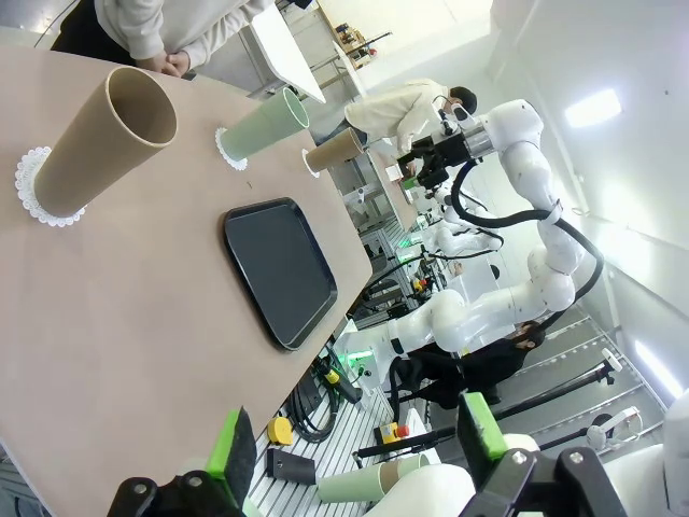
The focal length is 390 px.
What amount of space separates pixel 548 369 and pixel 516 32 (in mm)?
3798

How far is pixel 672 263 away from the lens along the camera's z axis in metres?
2.37

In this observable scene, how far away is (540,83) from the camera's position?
351.3 centimetres

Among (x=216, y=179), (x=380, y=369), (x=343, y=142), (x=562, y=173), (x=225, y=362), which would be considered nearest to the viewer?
(x=225, y=362)

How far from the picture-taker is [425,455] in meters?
0.76

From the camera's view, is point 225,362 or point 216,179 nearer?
point 225,362

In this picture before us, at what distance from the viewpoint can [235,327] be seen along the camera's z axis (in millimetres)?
543

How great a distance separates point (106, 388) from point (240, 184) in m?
0.48

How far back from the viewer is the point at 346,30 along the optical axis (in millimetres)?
4181

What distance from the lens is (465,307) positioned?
107.3cm

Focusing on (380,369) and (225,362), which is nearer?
(225,362)

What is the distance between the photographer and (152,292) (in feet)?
1.39

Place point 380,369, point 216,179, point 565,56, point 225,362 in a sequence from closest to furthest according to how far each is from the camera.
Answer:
1. point 225,362
2. point 216,179
3. point 380,369
4. point 565,56

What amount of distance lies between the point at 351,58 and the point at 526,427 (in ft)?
14.60

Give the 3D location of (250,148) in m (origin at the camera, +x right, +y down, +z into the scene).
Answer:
(-0.179, -0.221, 0.718)

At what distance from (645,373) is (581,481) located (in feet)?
14.54

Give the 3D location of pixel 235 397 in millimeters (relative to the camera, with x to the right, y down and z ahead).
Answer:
(-142, 180, 483)

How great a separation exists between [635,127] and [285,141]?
2.79 metres

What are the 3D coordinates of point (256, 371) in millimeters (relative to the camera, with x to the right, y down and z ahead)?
(-126, 159, 547)

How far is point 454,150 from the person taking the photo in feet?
2.49

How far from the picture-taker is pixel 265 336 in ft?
1.99

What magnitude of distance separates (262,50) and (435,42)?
314.2 cm

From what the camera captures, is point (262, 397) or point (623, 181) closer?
point (262, 397)
